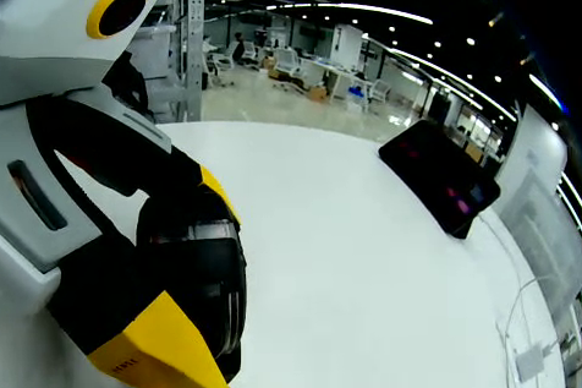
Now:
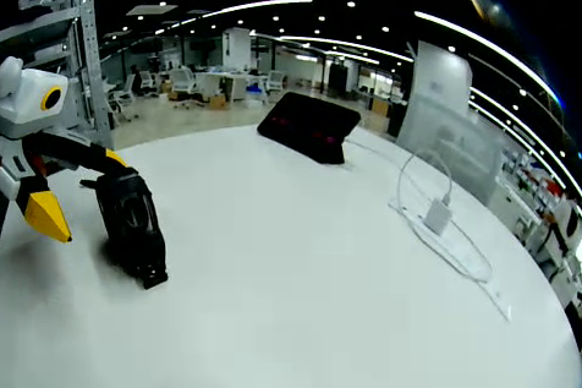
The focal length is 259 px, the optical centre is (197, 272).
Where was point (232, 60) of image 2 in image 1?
[340, 56]
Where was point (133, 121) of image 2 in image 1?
[227, 87]
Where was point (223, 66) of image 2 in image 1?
[329, 59]
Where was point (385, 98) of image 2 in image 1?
[480, 146]
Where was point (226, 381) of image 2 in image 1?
out of view
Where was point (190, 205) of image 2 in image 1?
[288, 257]
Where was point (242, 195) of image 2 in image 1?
[362, 263]
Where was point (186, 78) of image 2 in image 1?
[290, 60]
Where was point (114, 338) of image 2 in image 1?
out of view
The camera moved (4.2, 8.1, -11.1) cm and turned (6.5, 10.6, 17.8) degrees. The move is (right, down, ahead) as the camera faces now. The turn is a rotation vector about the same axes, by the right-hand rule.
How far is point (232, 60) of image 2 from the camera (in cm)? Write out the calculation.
Match in image 1: (340, 56)
Lens distortion: too large to triangulate
Depth by eye ≈ 373.9 cm
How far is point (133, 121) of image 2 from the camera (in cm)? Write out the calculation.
Match in image 1: (227, 87)
Lens distortion: too large to triangulate
Depth by eye ≈ 296.1 cm
